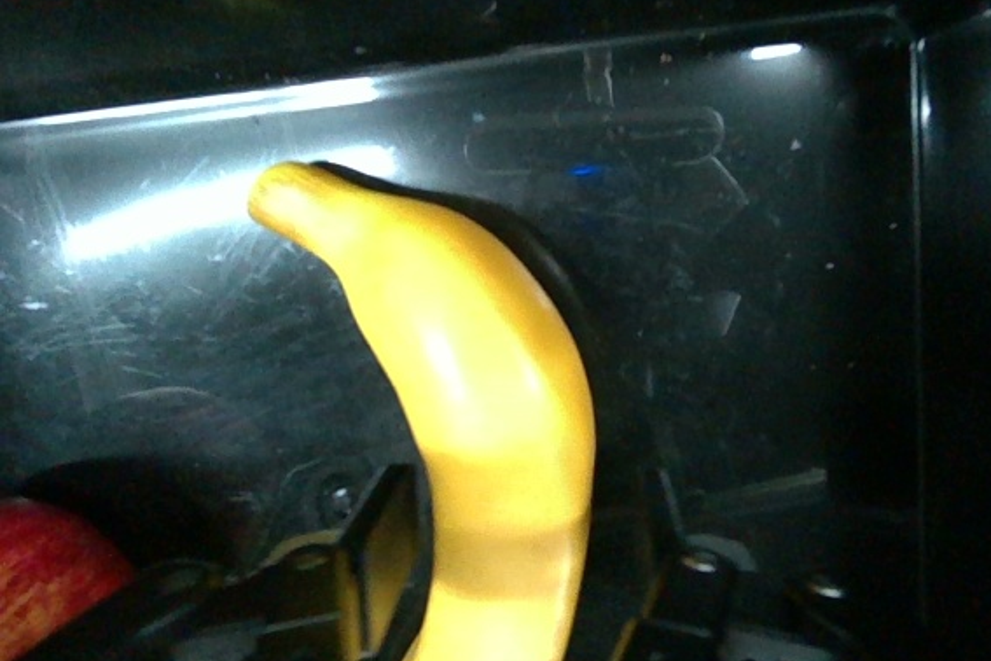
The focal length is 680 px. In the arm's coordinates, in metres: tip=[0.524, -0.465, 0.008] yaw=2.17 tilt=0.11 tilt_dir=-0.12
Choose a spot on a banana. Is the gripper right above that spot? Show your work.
Banana: at (472, 343)
Going straight down, the gripper lands at: (522, 524)
Gap right in the image ≈ -0.005 m
Gap up in the image ≈ 0.053 m
Image right, in the arm's axes = (cos(yaw), sin(yaw)) = (cos(2.17), sin(2.17)) = (-0.564, 0.826)
Image up, in the arm's axes = (-sin(yaw), cos(yaw)) = (-0.826, -0.564)
Move = gap right × image right + gap up × image up = -0.005 × (-0.564, 0.826) + 0.053 × (-0.826, -0.564) = (-0.041, -0.034) m
Target = tip + move = (0.524, -0.465) + (-0.041, -0.034) = (0.483, -0.499) m
Distance to move = √((-0.041)² + (-0.034)²) = 0.053 m
Lined up (within 0.02 m)? 0.053 ≥ 0.02, so no
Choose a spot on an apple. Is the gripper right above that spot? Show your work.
Apple: at (60, 567)
Going straight down, the gripper lands at: (522, 524)
Gap right in the image ≈ -0.105 m
Gap up in the image ≈ -0.002 m
Image right, in the arm's axes = (cos(yaw), sin(yaw)) = (cos(2.17), sin(2.17)) = (-0.564, 0.826)
Image up, in the arm's axes = (-sin(yaw), cos(yaw)) = (-0.826, -0.564)
Move = gap right × image right + gap up × image up = -0.105 × (-0.564, 0.826) + (-0.002) × (-0.826, -0.564) = (0.061, -0.086) m
Target = tip + move = (0.524, -0.465) + (0.061, -0.086) = (0.585, -0.551) m
Distance to move = √(0.061² + (-0.086)²) = 0.105 m
Lined up (within 0.02 m)? 0.105 ≥ 0.02, so no
